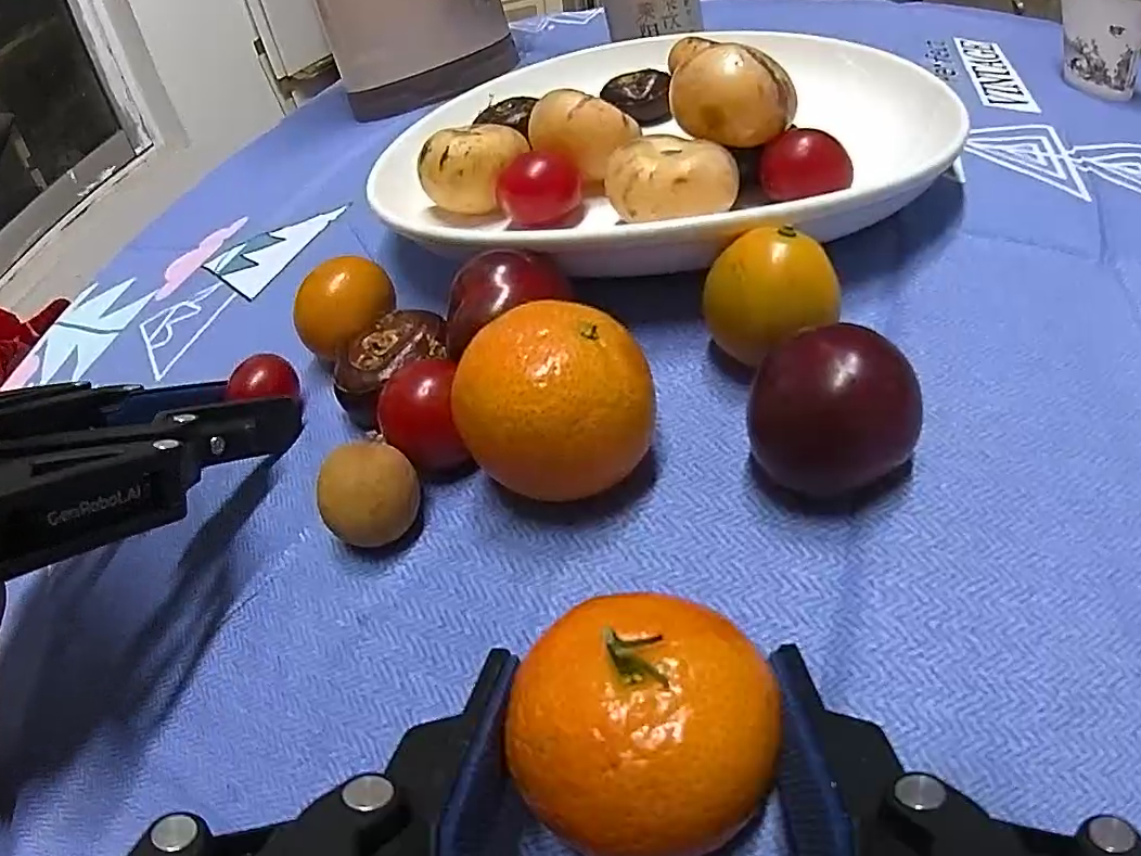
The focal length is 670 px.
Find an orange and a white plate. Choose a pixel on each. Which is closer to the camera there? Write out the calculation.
Orange: at (641, 711), depth: about 9.0 cm
White plate: at (900, 124), depth: about 24.8 cm
Compare the depths: 9.0 < 24.8
Answer: orange
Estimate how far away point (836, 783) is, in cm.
7.8
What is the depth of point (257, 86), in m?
1.146
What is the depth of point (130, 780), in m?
0.131
